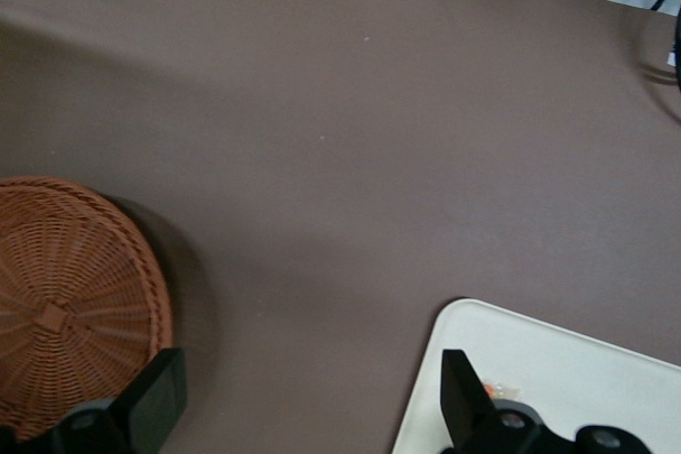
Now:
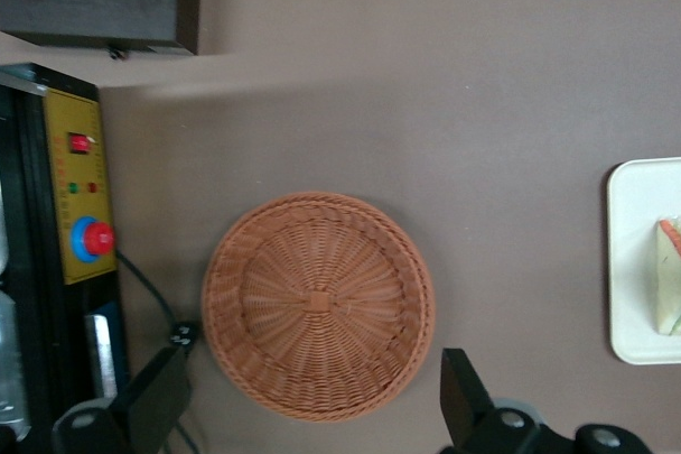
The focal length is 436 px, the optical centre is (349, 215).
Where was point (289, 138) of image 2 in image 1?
[105, 116]
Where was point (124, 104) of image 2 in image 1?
out of view
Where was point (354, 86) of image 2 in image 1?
[198, 87]
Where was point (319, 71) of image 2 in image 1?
[168, 54]
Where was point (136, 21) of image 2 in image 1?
out of view
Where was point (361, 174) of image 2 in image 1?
[167, 189]
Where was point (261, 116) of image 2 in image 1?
[86, 79]
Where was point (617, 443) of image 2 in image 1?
on the gripper
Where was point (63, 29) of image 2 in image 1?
out of view
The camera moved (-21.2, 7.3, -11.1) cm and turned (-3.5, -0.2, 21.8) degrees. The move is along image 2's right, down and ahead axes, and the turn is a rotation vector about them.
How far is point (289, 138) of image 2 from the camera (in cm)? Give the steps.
Match in image 1: (105, 116)
Lens distortion: small
With the camera's turn undone = (105, 116) rotated by (3.5, 0.2, -21.8) degrees = (80, 187)
Disparity in x = 80 - 289 = -209 px
Pixels from centre = 80 - 349 = -269 px
Depth = (focal length * move right - pixels from centre * move ahead) / disparity = (436 * (-21.2) - (-269) * (-11.1)) / (-209) = (-9243.2 - 2985.9) / (-209) = -12229.1 / (-209) = 58.5 cm
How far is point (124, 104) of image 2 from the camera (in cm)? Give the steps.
Match in image 1: out of view, so can't triangulate
Depth: about 59.6 cm
